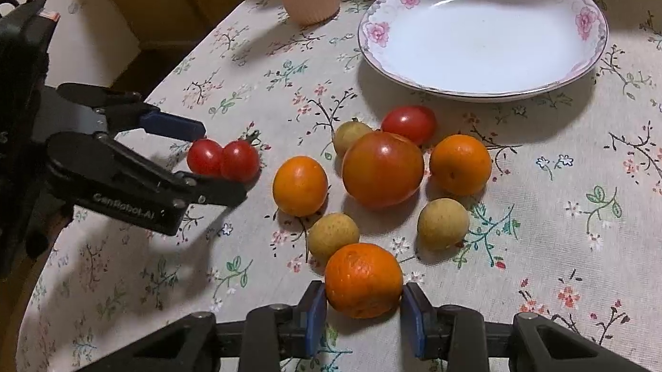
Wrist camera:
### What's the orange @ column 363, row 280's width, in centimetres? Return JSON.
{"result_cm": 3.1}

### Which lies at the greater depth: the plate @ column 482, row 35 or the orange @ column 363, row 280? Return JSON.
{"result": "plate"}

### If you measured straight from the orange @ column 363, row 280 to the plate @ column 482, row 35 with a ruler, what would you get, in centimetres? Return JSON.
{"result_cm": 21.4}

